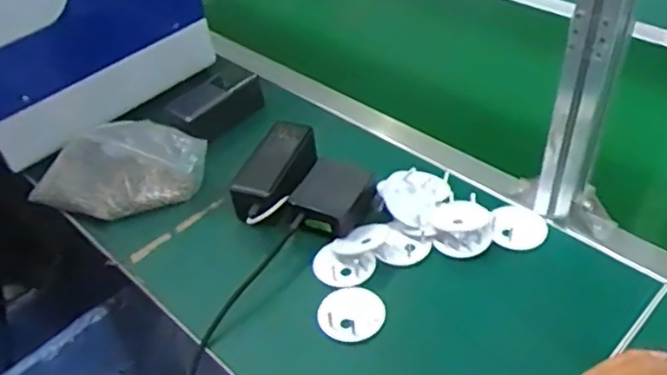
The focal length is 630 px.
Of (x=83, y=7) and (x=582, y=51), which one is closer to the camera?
(x=582, y=51)

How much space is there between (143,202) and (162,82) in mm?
223

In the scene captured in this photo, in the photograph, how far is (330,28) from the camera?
1389 millimetres

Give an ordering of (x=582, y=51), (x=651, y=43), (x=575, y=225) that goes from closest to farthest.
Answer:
(x=582, y=51) → (x=575, y=225) → (x=651, y=43)

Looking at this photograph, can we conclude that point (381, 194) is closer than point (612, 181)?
Yes

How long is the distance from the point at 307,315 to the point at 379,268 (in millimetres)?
86

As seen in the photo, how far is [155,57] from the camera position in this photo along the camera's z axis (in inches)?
32.67

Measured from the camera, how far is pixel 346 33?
1.420m

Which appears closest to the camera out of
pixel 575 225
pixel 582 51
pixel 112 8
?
pixel 582 51

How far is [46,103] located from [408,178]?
449 millimetres

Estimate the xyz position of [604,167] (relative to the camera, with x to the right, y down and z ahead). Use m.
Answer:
(0.428, -0.031, 0.991)

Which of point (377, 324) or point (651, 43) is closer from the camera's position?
point (377, 324)

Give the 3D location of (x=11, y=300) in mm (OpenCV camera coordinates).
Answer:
(-682, 240, 1327)

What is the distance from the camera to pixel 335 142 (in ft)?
2.729

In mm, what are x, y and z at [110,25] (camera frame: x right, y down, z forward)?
(-265, -193, 745)

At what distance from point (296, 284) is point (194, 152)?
0.617 ft

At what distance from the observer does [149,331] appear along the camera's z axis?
0.848m

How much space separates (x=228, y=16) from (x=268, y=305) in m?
0.709

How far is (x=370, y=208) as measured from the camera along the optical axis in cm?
68.1

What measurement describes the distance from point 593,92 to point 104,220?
0.533m

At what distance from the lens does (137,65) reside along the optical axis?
81.9cm

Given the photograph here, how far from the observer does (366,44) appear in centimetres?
146.3

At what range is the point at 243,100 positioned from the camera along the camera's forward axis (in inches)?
31.73
